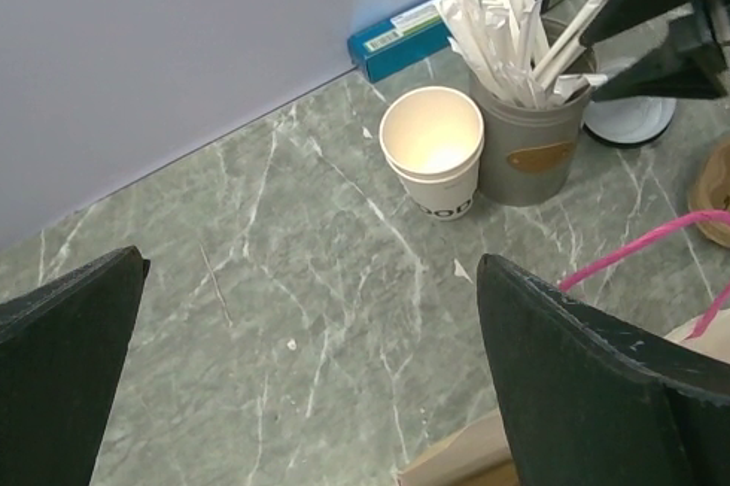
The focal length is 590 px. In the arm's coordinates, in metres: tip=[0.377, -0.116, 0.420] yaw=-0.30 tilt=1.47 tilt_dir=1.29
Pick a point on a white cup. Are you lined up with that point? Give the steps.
White cup: at (432, 130)
Where the gripper would land if lowered vertically: (409, 482)
Error right in the image: about 0.045 m
Error up in the image: about 0.263 m
Image right, in the arm's axes = (cos(yaw), sin(yaw)) = (cos(-0.30), sin(-0.30)) = (0.955, -0.296)
Image up, in the arm's axes = (-sin(yaw), cos(yaw)) = (0.296, 0.955)
Move = error right * image right + error up * image up = 0.045 * (0.955, -0.296) + 0.263 * (0.296, 0.955) = (0.121, 0.238) m
New position = tip + move = (0.377, -0.116) + (0.121, 0.238) = (0.498, 0.122) m
Distance to move = sqrt(0.121^2 + 0.238^2) = 0.267 m
Lined up (within 0.02 m)? 0.267 >= 0.02, so no
